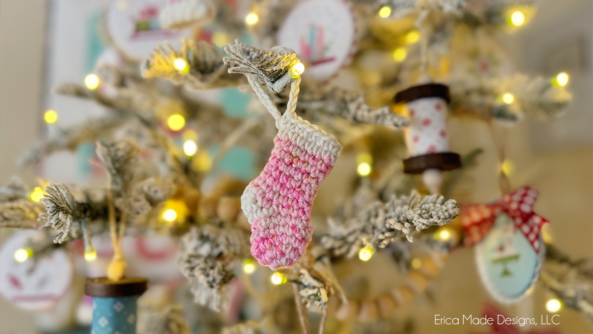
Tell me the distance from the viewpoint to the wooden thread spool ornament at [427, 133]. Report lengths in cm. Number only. 28.5
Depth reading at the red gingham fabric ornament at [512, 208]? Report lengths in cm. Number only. 31.1
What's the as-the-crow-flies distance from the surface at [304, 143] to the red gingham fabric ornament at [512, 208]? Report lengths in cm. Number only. 17.3
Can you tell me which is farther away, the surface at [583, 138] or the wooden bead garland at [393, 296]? surface at [583, 138]
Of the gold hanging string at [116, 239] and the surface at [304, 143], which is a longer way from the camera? gold hanging string at [116, 239]
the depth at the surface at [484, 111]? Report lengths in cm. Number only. 32.7
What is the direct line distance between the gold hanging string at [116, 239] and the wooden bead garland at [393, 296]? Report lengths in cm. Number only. 19.7
